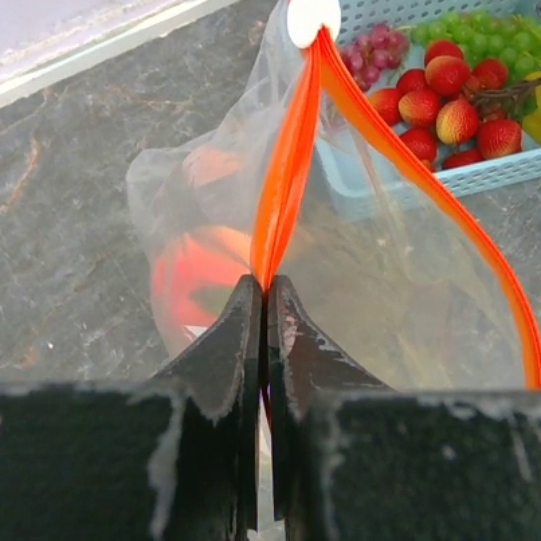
Towing the white slider and the fruit @ (458, 121) away from the lens together, is the white slider the trailing one? yes
Taking horizontal pixel position as a number rising toward the right, does the fruit @ (458, 121) score higher than the white slider? yes
If you cut out the fruit @ (458, 121) and the white slider and pasted them in a row reversing their left-to-right order, which would be leftmost, the white slider or the fruit @ (458, 121)? the fruit
A rope from the camera is just long enough to reach the white slider. Would it reach the fruit @ (458, 121) too? no
